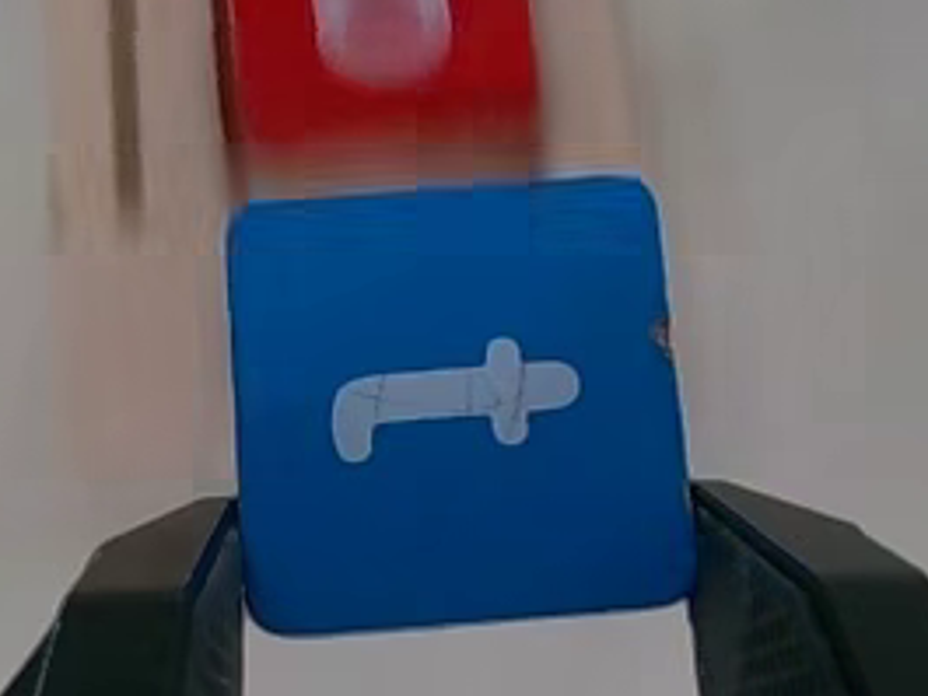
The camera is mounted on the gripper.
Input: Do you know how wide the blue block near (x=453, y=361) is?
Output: My estimate is 3.0 centimeters.
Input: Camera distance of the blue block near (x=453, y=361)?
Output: Close to 9.7 centimeters.
